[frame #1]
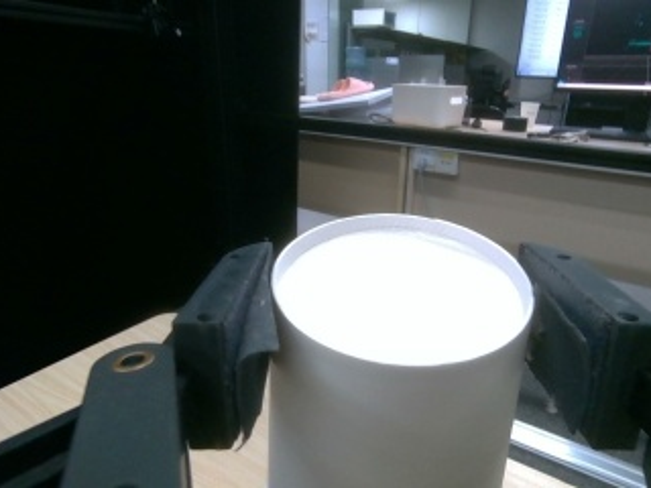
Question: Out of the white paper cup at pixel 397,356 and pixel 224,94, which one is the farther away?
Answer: pixel 224,94

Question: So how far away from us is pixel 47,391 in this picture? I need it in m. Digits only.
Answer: 0.444

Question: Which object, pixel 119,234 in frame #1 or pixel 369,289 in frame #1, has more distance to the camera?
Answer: pixel 119,234 in frame #1

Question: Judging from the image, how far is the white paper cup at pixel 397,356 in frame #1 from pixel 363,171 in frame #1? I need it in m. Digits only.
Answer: 1.772

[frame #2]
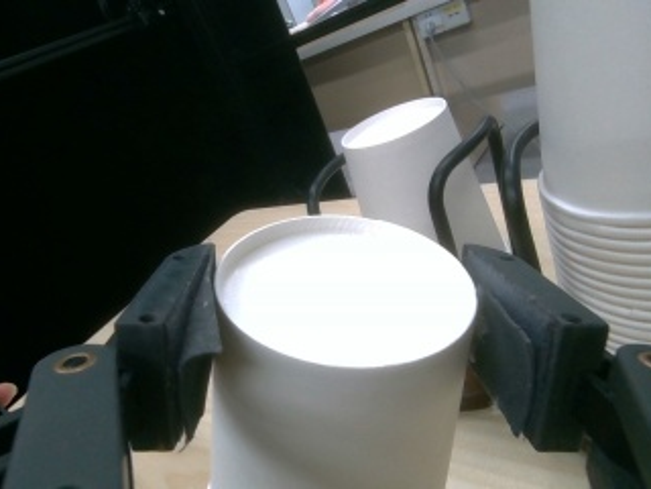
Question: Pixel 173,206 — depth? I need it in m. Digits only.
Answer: 1.550

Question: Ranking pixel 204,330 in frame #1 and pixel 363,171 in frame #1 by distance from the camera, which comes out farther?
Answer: pixel 363,171 in frame #1

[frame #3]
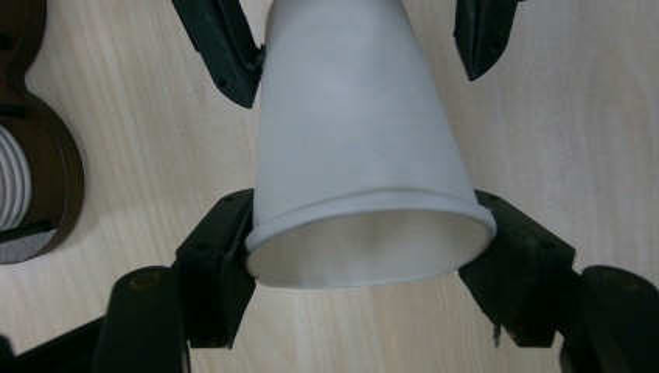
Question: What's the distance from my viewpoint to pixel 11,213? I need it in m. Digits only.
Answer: 0.183

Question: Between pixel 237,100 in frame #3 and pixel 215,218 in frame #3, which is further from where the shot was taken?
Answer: pixel 237,100 in frame #3

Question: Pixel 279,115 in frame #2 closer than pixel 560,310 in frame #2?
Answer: No

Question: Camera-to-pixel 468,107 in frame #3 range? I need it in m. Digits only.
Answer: 0.164

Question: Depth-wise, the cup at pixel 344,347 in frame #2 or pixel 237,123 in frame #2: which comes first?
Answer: cup at pixel 344,347 in frame #2

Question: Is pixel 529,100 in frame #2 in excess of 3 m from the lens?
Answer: No

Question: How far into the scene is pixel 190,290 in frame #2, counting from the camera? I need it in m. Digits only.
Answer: 0.079

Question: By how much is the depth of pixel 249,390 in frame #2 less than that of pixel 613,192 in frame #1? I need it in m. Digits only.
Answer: 1.207

